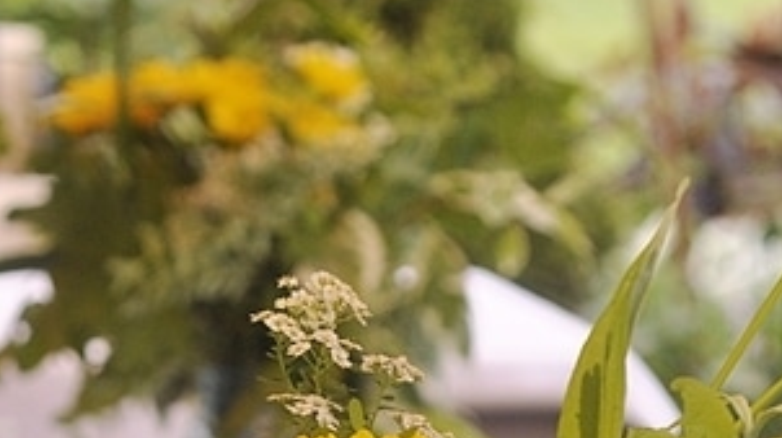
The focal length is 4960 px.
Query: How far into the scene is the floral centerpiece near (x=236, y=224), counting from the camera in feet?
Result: About 9.1 ft
